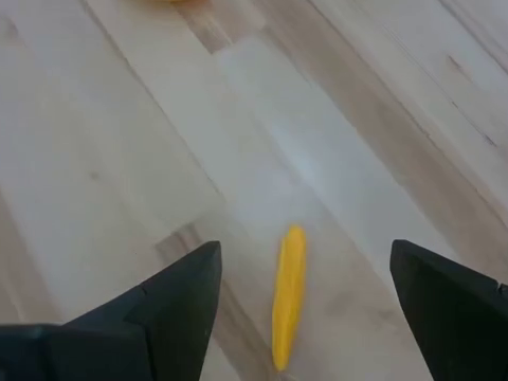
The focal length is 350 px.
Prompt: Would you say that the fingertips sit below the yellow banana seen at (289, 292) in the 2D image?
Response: no

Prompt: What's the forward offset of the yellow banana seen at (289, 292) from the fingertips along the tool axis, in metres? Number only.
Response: 0.048

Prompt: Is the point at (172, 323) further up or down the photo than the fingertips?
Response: down

